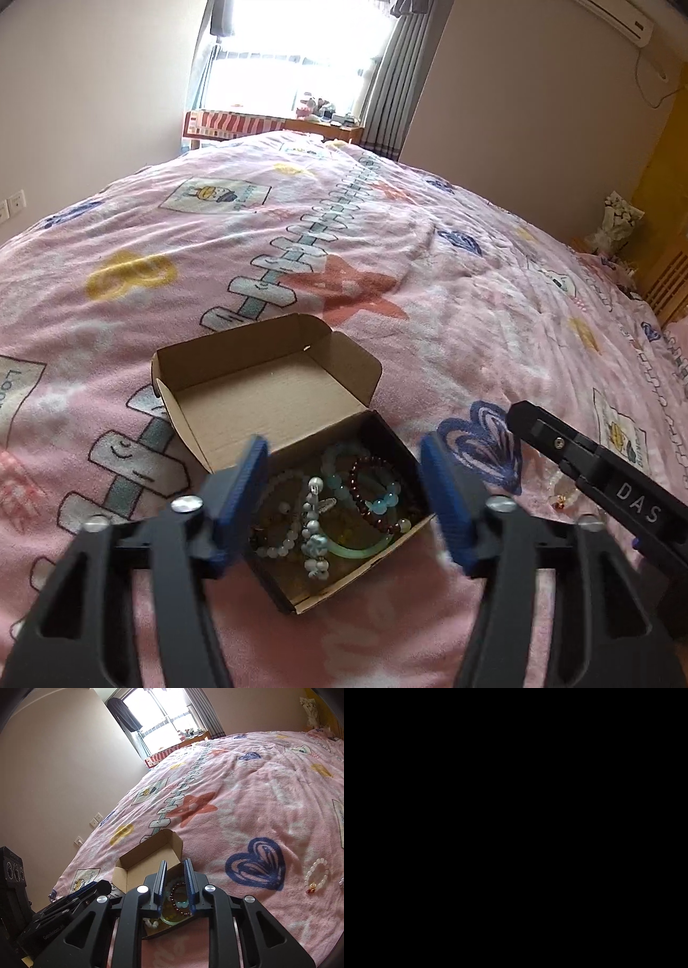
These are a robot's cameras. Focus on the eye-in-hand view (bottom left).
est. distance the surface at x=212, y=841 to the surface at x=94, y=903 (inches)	10.4
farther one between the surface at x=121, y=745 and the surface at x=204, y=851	surface at x=121, y=745
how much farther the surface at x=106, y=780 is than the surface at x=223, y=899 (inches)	56.9
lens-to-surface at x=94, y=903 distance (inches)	2.3
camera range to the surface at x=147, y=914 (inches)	2.6
